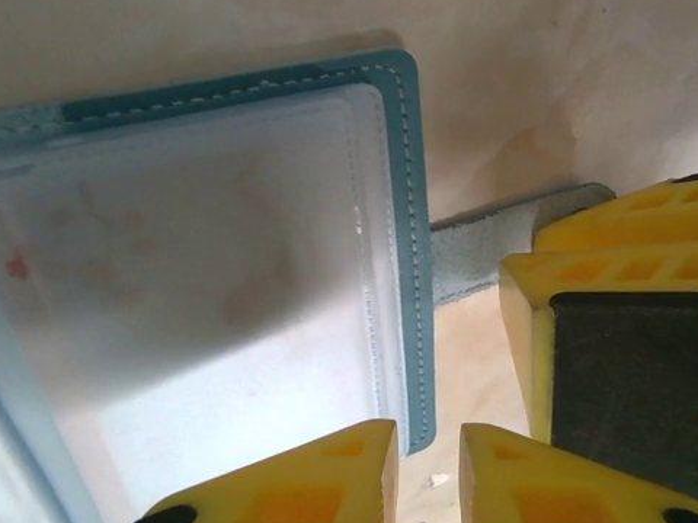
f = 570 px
Prompt: What left-right and up-down translation of the end effector aligns it with the teal stitched wallet, leaving depth alone? Roughly is fine.
Response: 0.04 m left, then 0.03 m up

Prompt: 0.032 m forward along the gripper axis — would that still leave it short of the teal stitched wallet? True or false?
Response: false

